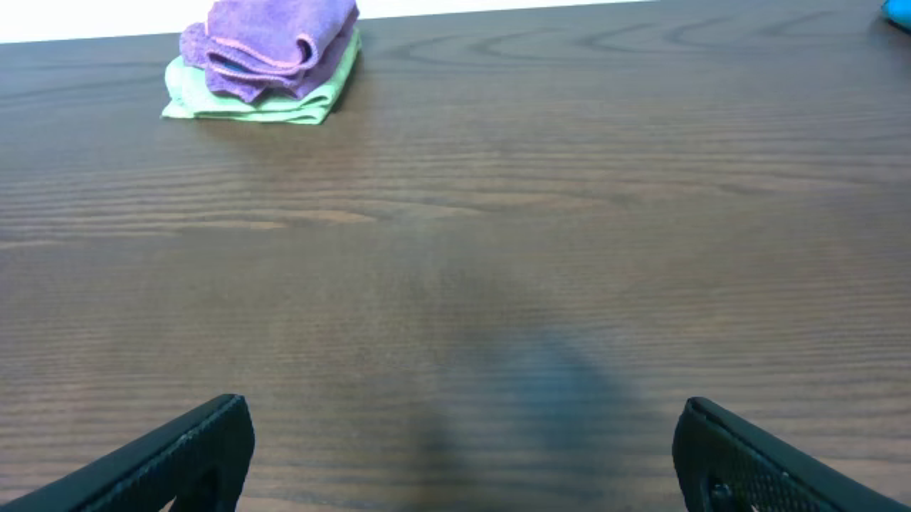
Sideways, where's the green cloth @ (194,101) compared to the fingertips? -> Left: 9 in.
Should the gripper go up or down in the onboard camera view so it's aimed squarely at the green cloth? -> Up.
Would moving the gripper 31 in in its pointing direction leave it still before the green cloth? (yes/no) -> No.
